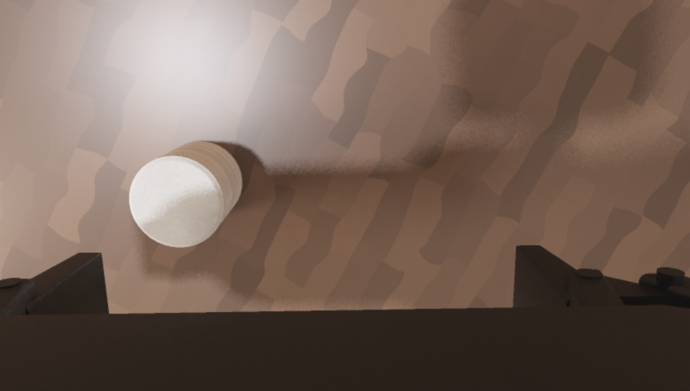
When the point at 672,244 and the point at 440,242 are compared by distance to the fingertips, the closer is the point at 440,242.
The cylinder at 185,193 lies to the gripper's left.
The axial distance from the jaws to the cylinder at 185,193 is 1.9 cm.
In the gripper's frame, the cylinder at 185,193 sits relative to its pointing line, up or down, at 2.0 cm up.
